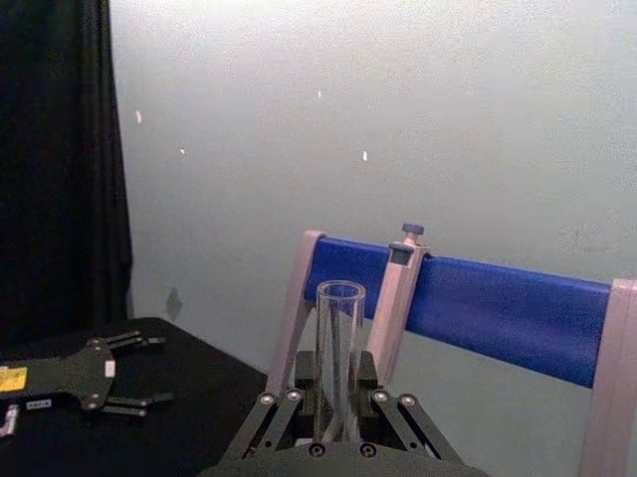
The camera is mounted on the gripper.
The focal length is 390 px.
(1) Point (618, 365) is how far from the camera?
1: 111.6 centimeters
2: 39.5 centimeters
3: 66.4 centimeters
4: 23.5 centimeters
Solution: 4: 23.5 centimeters
(2) Point (574, 169) is how far from the camera?
1: 59.1 centimeters
2: 35.0 centimeters
Solution: 2: 35.0 centimeters
(3) Point (409, 107) is how far from the camera?
1: 29.2 centimeters
2: 69.6 centimeters
3: 18.9 centimeters
4: 45.1 centimeters
Solution: 4: 45.1 centimeters
(4) Point (245, 200) is how far from the camera?
1: 66.8 centimeters
2: 96.5 centimeters
Solution: 1: 66.8 centimeters
(5) Point (591, 250) is how far from the camera?
1: 70.2 centimeters
2: 17.1 centimeters
3: 34.7 centimeters
Solution: 3: 34.7 centimeters
(6) Point (556, 397) is how far from the camera?
1: 37.6 centimeters
2: 58.2 centimeters
Solution: 1: 37.6 centimeters
(7) Could you work out the distance between point (618, 365) and point (409, 107)?
1: 8.1 centimeters
2: 32.3 centimeters
3: 4.0 centimeters
4: 16.1 centimeters
Solution: 2: 32.3 centimeters
